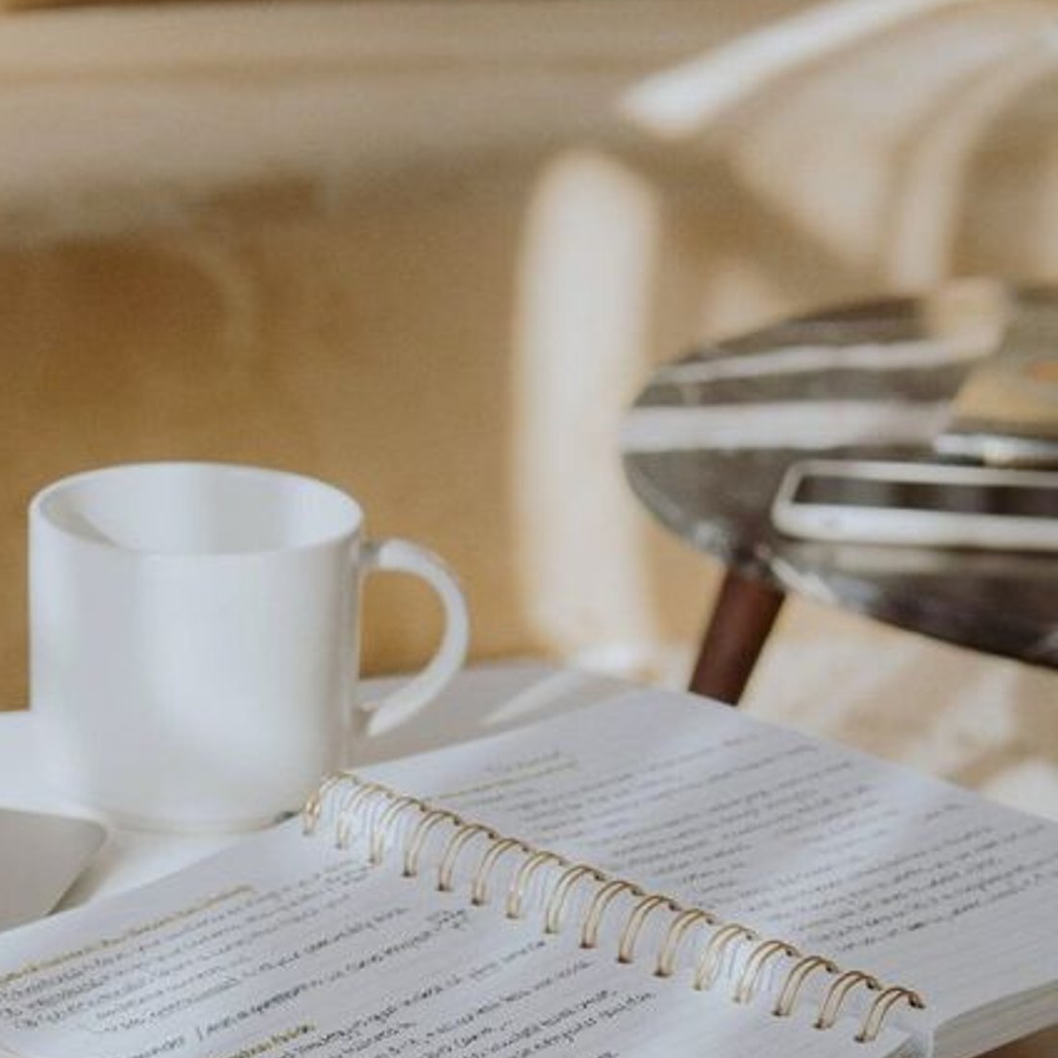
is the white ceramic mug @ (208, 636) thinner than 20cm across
yes
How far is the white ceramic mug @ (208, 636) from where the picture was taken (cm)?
97.3cm
